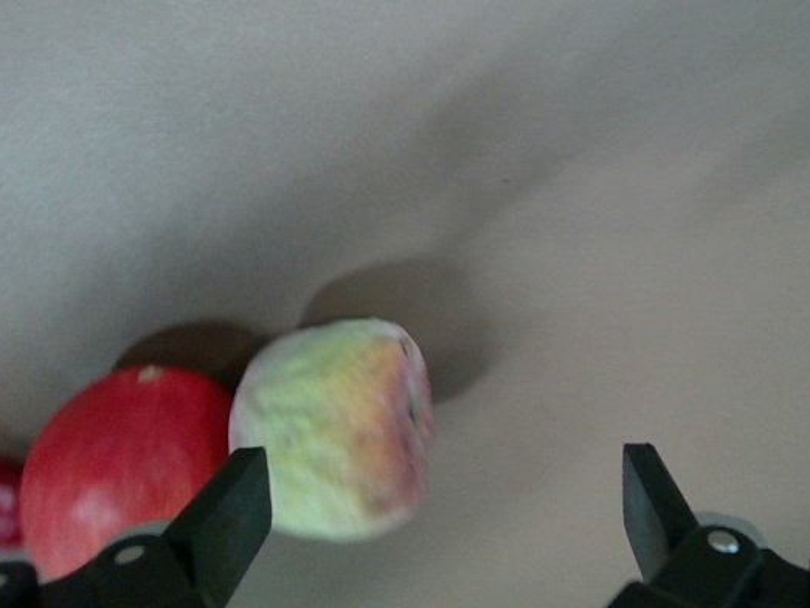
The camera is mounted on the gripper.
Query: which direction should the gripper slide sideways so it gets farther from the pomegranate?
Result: right
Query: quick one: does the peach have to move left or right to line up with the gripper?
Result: right
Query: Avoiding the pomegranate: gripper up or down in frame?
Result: up
